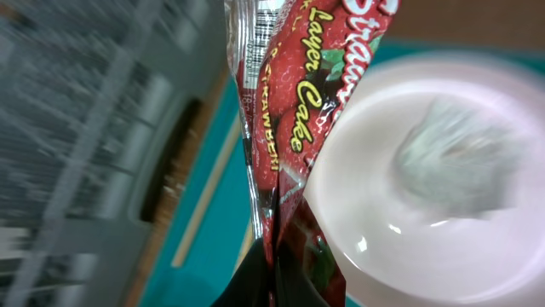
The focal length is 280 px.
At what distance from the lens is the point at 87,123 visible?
238 mm

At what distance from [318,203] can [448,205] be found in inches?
3.62

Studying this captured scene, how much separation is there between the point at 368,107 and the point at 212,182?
0.170 metres

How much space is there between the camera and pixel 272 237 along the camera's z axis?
77mm

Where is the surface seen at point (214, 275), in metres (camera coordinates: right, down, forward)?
(-0.054, 0.119, 0.267)

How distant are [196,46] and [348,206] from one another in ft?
0.757

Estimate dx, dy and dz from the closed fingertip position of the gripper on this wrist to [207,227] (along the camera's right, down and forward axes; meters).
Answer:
(-0.064, 0.042, 0.189)

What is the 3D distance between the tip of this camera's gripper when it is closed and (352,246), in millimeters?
137

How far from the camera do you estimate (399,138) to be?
0.218 meters

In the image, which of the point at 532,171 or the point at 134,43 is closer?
the point at 532,171

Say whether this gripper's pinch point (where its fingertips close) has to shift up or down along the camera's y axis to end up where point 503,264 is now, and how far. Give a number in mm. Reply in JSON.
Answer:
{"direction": "down", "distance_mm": 34}

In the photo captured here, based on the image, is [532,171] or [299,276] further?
[532,171]

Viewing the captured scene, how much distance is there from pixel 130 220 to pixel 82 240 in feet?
0.154

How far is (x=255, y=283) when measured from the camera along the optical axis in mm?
64

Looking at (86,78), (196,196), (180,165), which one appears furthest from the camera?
(180,165)

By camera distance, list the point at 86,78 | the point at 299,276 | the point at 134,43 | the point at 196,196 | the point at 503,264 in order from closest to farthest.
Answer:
1. the point at 299,276
2. the point at 503,264
3. the point at 86,78
4. the point at 134,43
5. the point at 196,196

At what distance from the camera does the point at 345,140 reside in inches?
9.19

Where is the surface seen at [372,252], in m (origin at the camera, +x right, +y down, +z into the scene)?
(0.076, 0.075, 0.205)

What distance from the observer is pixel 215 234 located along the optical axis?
0.278 m

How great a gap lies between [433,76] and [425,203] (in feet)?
0.312

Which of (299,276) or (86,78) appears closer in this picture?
(299,276)

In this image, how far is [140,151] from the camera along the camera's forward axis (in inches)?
11.16

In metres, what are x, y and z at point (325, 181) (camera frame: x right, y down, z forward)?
(0.046, 0.024, 0.231)

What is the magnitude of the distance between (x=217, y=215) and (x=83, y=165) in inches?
5.10

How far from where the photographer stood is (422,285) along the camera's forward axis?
0.185 m

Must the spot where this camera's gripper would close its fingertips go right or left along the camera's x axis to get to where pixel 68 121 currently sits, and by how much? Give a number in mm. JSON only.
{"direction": "left", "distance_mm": 167}

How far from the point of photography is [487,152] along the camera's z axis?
188mm
